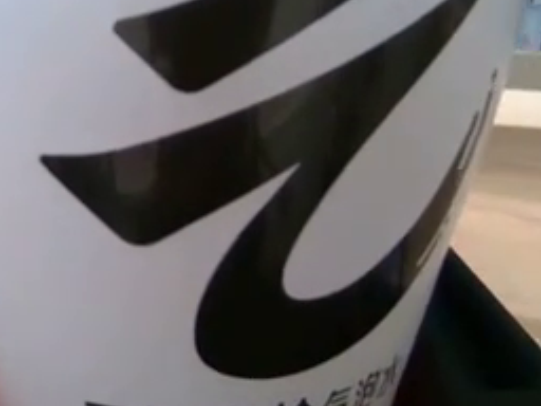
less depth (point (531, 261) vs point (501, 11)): point (501, 11)
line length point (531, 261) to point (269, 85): 48.2 cm
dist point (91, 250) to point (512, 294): 49.0 cm
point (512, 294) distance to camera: 51.5 cm
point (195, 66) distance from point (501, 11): 2.9 cm
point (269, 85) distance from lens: 5.6 cm
